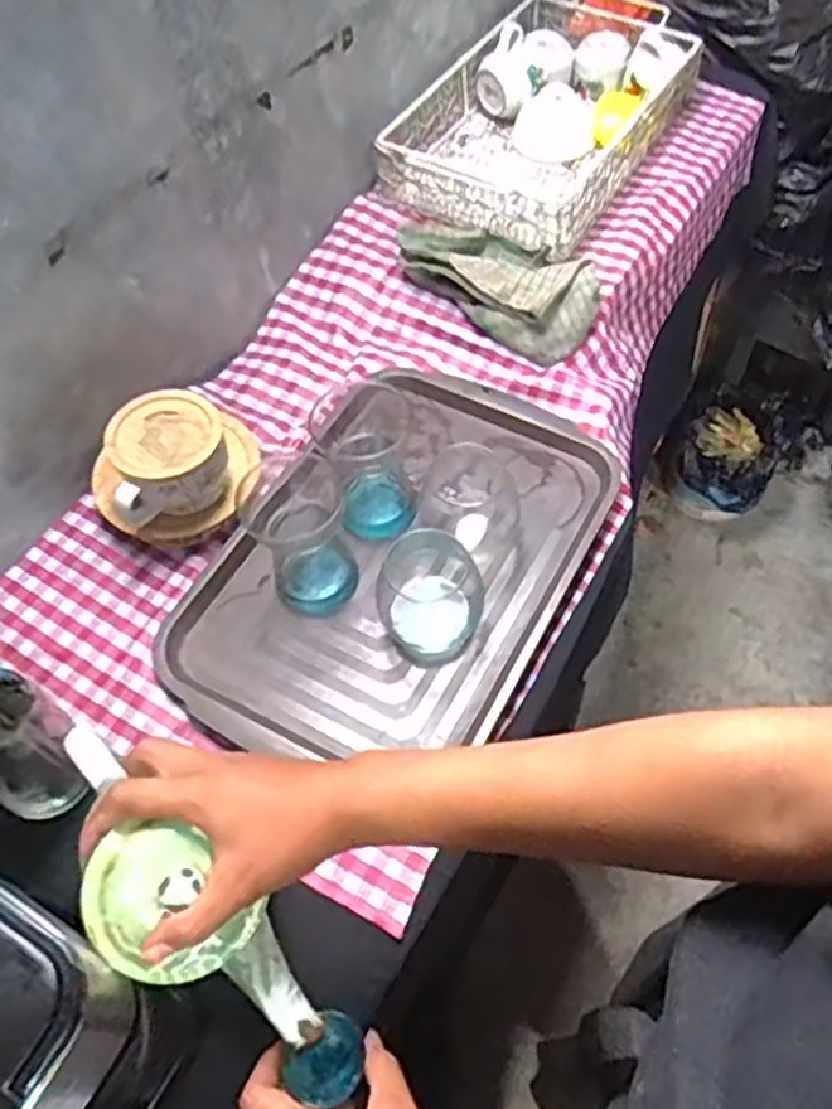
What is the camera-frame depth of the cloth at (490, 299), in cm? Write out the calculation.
Opposite edges: (399, 254), (600, 311)
Real size across the line of sight: about 23.4 cm
Size in pixels = sqrt((600 - 399)^2 + (311 - 254)^2) = 209 px
Focal length: about 860 px
Depth = focal length * real size / size in pixels = 860 * 23.4 / 209 = 96.3 cm
